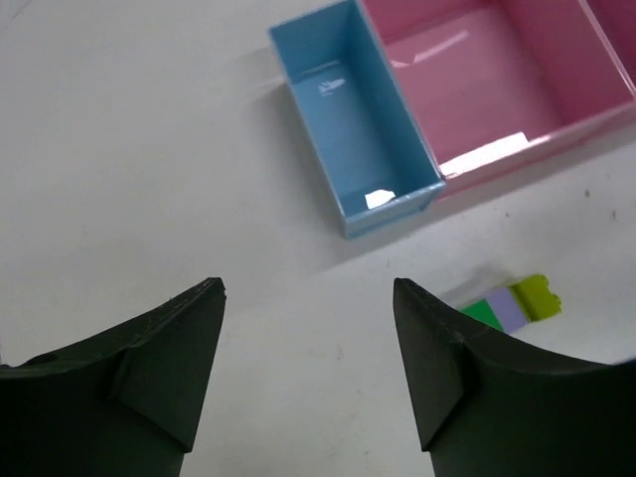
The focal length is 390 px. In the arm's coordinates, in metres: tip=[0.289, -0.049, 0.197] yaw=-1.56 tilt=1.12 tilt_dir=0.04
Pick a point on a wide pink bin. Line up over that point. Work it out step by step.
Wide pink bin: pixel (509, 81)
Spot straight below the gripper: (330, 311)
Error right in the picture ~ 0.165 m
Error up in the picture ~ 0.201 m
Picture right, in the arm's axes = (cos(yaw), sin(yaw)) = (cos(-1.56), sin(-1.56)) = (0.011, -1.000)
Picture up, in the arm's axes = (-sin(yaw), cos(yaw)) = (1.000, 0.011)
Move = error right * picture right + error up * picture up = 0.165 * (0.011, -1.000) + 0.201 * (1.000, 0.011) = (0.203, -0.163) m
Target = tip + move = (0.289, -0.049) + (0.203, -0.163) = (0.492, -0.212) m
Distance to move = sqrt(0.203**2 + (-0.163)**2) = 0.260 m
Lined up to begin with (within 0.02 m)? 0.260 >= 0.02, so no
